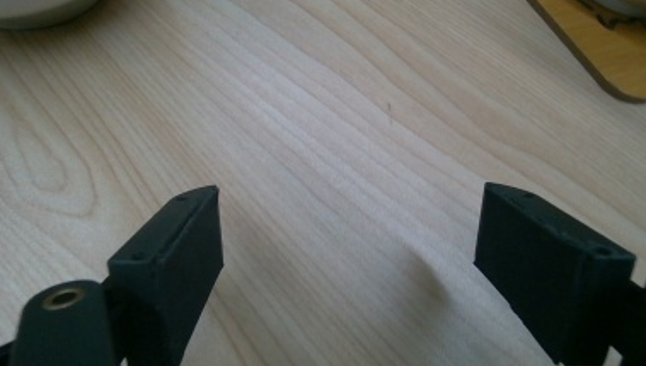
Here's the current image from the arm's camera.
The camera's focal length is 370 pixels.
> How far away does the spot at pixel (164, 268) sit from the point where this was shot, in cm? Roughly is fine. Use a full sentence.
Measured from the camera, the spot at pixel (164, 268) is 6 centimeters away.
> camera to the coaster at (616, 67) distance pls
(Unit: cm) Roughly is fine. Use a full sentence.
The distance between the lens and the coaster at (616, 67) is 16 centimeters.
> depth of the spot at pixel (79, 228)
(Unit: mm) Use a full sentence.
The spot at pixel (79, 228) lies at roughly 111 millimeters from the camera.
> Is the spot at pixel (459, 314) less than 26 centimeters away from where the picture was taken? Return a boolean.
True
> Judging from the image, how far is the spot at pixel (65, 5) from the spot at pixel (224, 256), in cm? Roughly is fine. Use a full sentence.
The spot at pixel (65, 5) and the spot at pixel (224, 256) are 11 centimeters apart.
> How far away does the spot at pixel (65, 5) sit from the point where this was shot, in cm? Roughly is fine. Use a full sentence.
From where the picture was taken, the spot at pixel (65, 5) is about 13 centimeters away.
